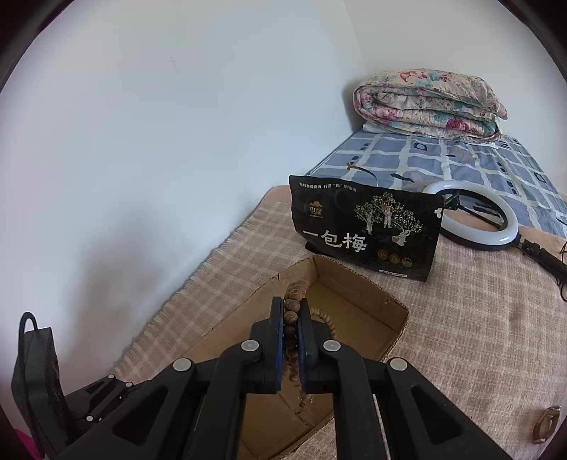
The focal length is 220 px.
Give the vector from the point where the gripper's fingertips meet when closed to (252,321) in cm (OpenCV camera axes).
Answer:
(-4.7, 6.8, 15.8)

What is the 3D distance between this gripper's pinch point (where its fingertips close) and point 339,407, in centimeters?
8.2

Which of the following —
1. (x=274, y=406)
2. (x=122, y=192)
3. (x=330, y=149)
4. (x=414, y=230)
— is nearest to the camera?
(x=274, y=406)

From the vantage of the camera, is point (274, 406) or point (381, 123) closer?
point (274, 406)

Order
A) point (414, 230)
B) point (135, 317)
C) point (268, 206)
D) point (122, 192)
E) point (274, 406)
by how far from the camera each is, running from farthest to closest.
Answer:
1. point (268, 206)
2. point (135, 317)
3. point (122, 192)
4. point (414, 230)
5. point (274, 406)

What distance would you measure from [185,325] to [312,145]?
0.676m

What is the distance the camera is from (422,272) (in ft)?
0.874

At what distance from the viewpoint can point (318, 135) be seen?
2.383 feet

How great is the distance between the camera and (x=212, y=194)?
0.458 meters

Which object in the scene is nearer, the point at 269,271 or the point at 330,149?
the point at 269,271

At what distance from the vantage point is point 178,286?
0.431 metres

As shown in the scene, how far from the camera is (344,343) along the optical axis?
0.828 ft

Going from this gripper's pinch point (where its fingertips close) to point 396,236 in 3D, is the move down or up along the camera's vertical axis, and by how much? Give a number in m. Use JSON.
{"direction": "up", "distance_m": 0.050}

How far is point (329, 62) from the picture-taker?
2.213 feet

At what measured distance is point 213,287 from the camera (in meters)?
0.399

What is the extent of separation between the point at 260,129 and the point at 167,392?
22.90 inches

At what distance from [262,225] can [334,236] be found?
0.217 metres

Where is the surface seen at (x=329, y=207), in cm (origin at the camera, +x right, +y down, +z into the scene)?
(6.5, -5.7, 31.8)

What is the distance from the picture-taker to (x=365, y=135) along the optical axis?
0.888 meters

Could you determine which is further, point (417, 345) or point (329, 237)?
point (329, 237)

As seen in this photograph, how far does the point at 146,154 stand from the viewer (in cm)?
31.5

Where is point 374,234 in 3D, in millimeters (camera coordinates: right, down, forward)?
(128, -17, 296)

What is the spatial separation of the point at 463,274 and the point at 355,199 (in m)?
0.222

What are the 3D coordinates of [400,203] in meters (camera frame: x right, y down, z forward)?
(0.143, -0.053, 0.240)

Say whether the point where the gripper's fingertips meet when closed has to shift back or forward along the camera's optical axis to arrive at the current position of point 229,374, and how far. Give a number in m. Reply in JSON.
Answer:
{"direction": "back", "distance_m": 0.066}

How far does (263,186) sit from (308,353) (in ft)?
1.779

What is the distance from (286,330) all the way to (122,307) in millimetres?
402
